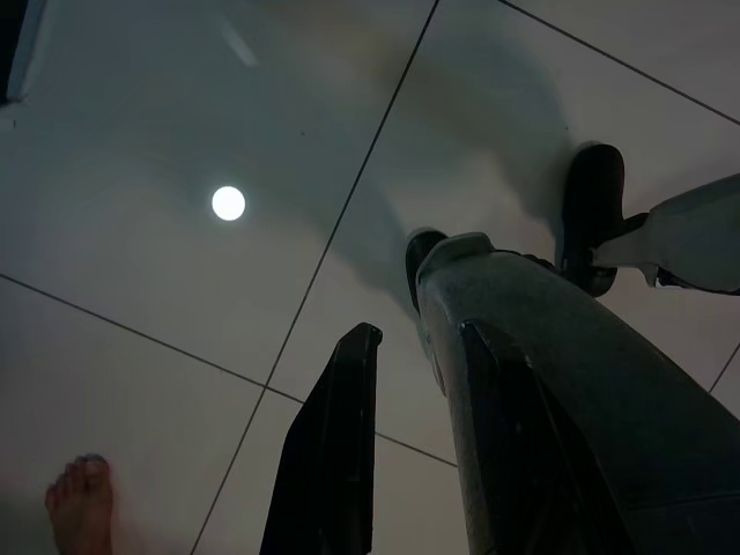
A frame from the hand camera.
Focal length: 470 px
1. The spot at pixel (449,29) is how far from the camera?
0.530 meters.
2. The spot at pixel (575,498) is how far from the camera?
0.067 meters.
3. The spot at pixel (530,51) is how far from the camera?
0.541 meters.
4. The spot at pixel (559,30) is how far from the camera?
0.539 meters.
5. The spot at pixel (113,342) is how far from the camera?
0.616 meters.
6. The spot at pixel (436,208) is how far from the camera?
0.578 meters.
